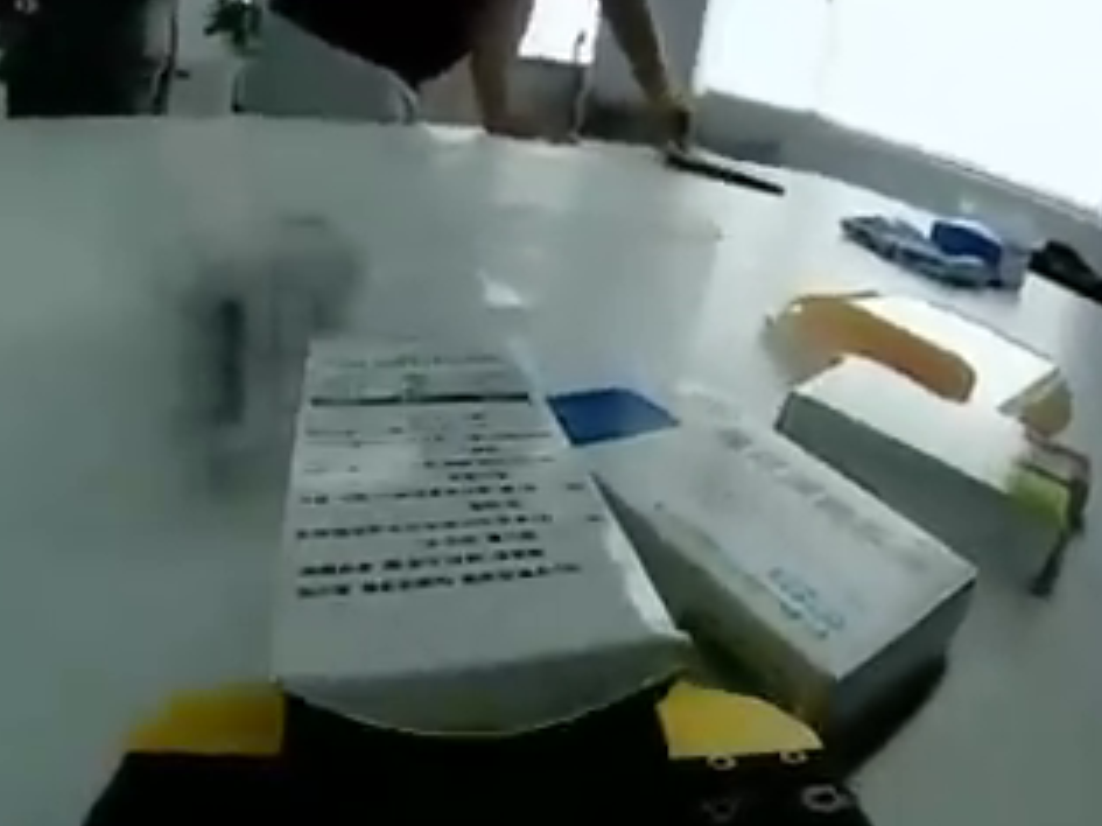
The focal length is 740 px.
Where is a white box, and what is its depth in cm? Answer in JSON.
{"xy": [467, 586], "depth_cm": 9.2}
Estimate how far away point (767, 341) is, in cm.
41.6
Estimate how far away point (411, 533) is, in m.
0.103
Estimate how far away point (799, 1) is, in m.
2.587
